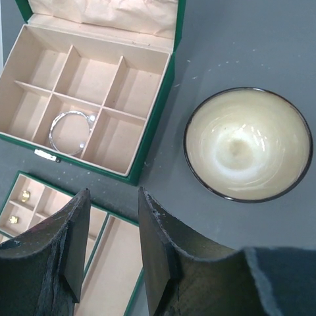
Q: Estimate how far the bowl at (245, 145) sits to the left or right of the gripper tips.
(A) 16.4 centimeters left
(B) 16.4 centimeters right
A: (B) 16.4 centimeters right
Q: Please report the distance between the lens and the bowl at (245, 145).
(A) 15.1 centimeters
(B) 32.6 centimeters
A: (B) 32.6 centimeters
